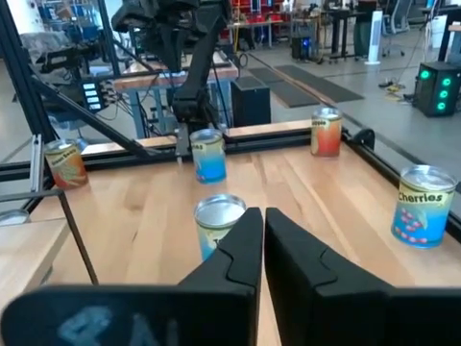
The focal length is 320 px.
Question: Is the right half of the image free of the orange-labelled can at 62,154? Return JSON.
Answer: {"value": "yes"}

Question: To slide the blue-labelled can at 427,184 toward the centre of the photo, which side of it should you push on, right or left? Return JSON.
Answer: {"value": "right"}

Question: Which of the blue-labelled can at 427,184 or the orange-labelled can at 62,154 does not have the other one to its left, from the camera's view? Return JSON.
Answer: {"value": "the orange-labelled can"}

Question: Suppose a leash fixed at the camera lets a toy go as far as the blue-labelled can at 427,184 at most. Could the toy get to the orange-labelled can at 62,154? Return JSON.
Answer: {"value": "no"}

